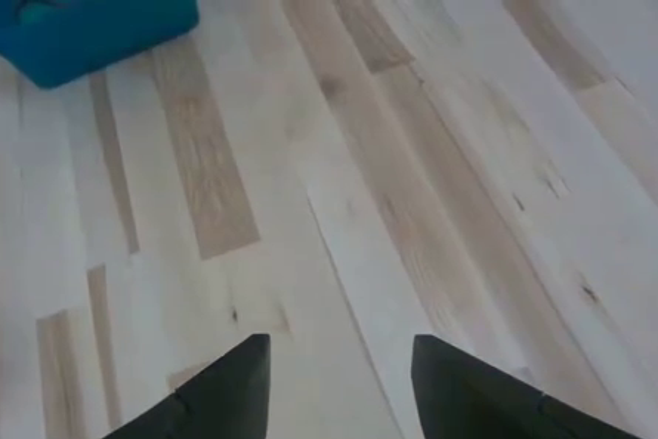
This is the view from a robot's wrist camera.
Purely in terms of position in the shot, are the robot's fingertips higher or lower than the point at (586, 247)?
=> lower
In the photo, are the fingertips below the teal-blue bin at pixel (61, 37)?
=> yes
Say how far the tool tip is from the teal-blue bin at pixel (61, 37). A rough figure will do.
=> 43 centimeters
